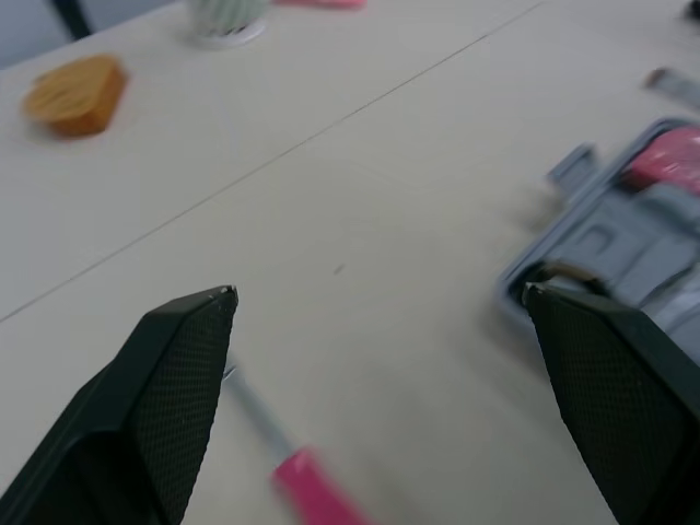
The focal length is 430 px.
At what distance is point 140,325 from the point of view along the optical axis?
70 millimetres

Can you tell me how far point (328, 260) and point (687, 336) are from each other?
179 millimetres

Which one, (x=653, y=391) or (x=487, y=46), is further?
(x=487, y=46)

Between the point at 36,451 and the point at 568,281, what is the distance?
0.694 feet

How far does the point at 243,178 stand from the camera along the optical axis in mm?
321

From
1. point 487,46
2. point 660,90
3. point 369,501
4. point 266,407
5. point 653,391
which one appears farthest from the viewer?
point 487,46

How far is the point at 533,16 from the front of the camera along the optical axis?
1.422 ft

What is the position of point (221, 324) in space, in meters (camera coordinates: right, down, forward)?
(-0.026, 0.012, 0.092)

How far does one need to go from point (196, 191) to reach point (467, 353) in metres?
0.226

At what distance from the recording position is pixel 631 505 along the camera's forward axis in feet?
0.218

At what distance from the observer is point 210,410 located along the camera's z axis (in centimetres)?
8.5

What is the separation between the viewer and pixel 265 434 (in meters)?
0.189

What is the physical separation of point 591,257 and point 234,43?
43.3 centimetres

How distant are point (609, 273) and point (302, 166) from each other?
21.2 cm

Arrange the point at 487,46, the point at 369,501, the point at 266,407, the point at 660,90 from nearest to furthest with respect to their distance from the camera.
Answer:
1. the point at 369,501
2. the point at 266,407
3. the point at 660,90
4. the point at 487,46

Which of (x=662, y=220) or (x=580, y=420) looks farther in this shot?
(x=662, y=220)

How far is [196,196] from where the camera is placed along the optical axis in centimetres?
31.5

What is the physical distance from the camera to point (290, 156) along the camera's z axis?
0.330m

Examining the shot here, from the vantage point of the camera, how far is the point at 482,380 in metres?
0.190

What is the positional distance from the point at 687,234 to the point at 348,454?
206 mm

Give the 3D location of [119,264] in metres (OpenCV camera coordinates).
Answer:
(-0.147, -0.003, 0.280)

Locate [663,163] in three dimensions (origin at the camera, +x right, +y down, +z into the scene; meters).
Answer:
(0.190, -0.063, 0.251)

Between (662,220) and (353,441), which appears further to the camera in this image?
(662,220)
